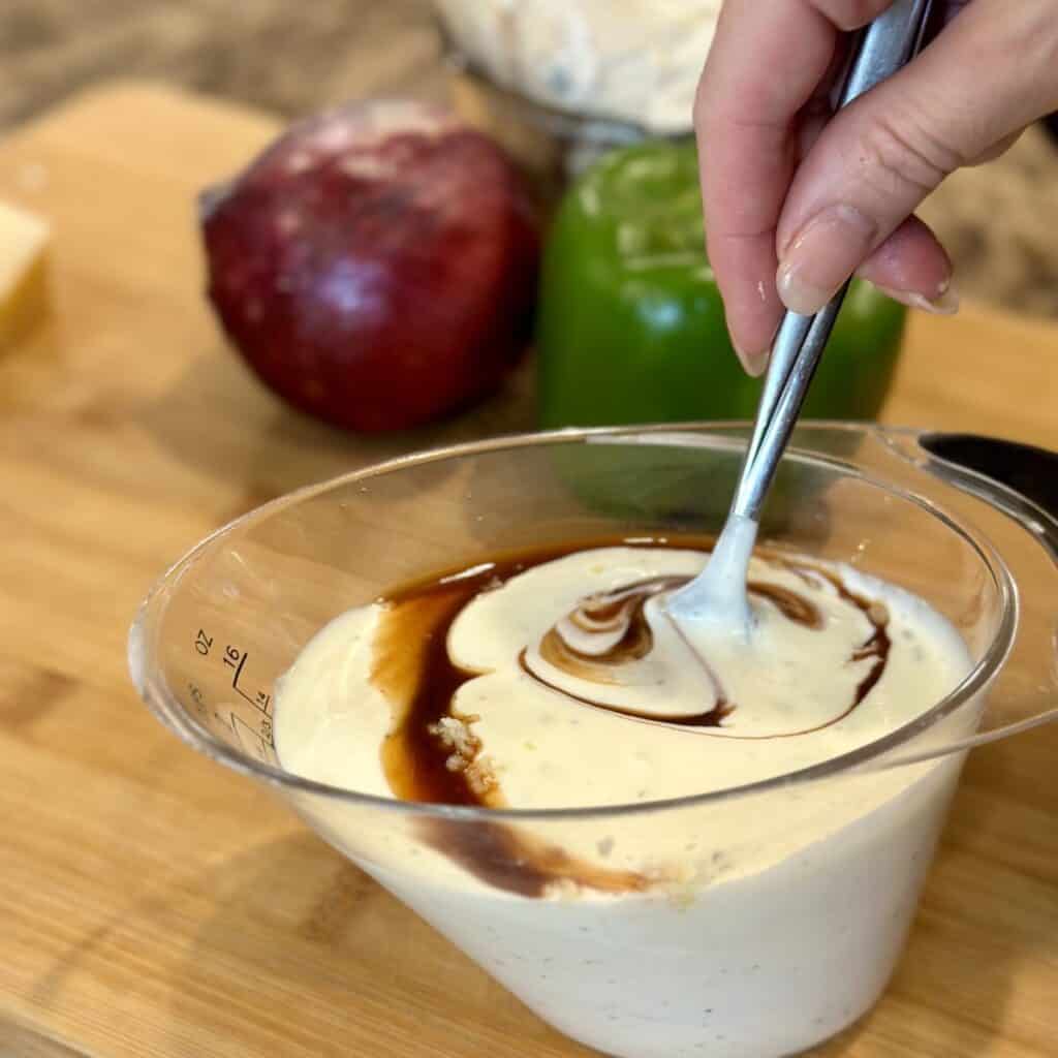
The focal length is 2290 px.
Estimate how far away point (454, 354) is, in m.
0.498
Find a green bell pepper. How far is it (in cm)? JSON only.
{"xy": [670, 310], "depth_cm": 46.9}
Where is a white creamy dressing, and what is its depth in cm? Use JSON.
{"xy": [656, 685], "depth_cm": 36.3}
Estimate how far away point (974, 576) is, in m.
0.371
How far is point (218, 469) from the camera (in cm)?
50.2
